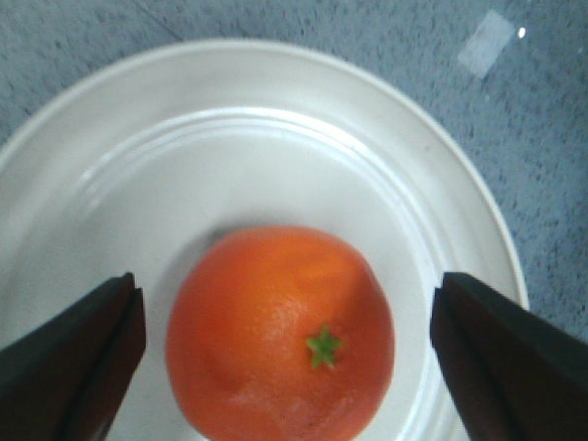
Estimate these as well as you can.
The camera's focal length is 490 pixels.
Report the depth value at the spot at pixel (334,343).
13.6 cm

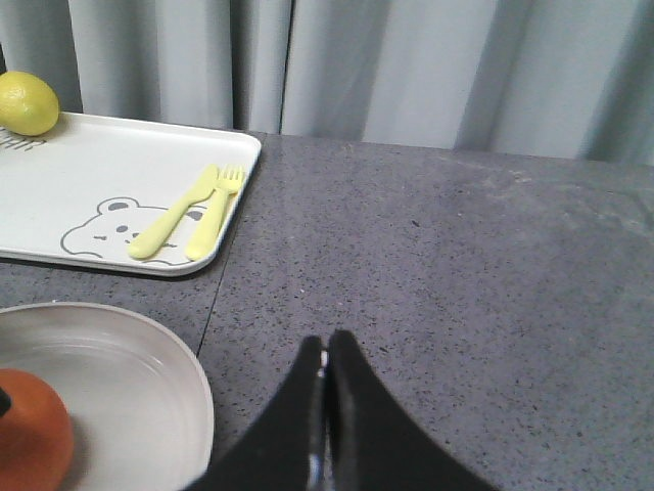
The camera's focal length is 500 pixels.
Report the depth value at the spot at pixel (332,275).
41.1 cm

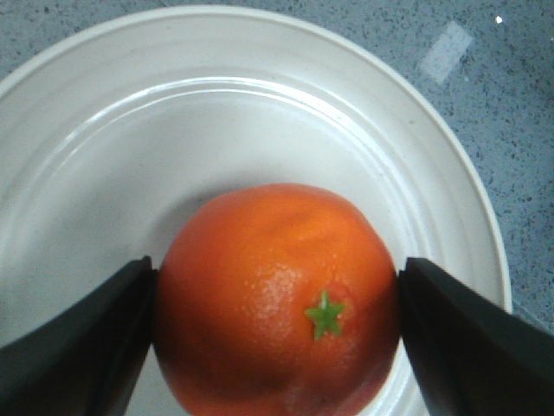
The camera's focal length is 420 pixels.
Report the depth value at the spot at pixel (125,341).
9.4 cm

